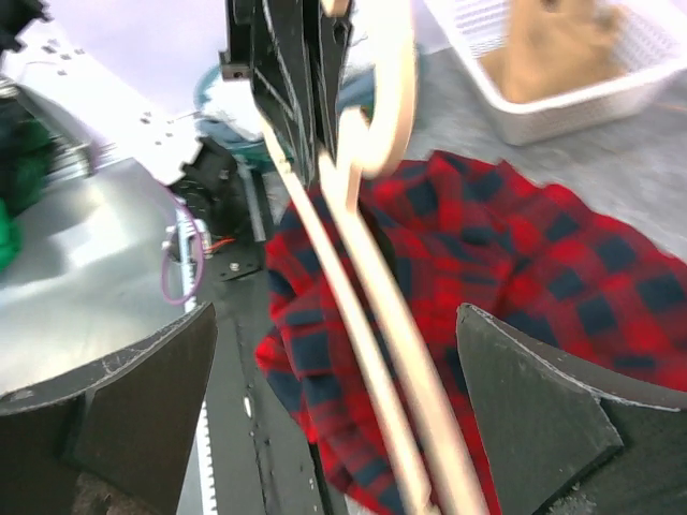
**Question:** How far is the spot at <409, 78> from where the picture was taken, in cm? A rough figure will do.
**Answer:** ~13 centimeters

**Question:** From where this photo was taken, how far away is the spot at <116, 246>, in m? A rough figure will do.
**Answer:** ~0.68 meters

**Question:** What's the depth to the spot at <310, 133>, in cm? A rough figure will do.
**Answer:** ~23 centimeters

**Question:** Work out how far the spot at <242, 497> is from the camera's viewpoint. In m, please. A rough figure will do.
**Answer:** ~0.44 meters

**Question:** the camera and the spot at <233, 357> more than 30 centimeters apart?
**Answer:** yes

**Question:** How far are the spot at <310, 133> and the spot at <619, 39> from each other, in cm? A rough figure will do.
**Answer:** ~63 centimeters

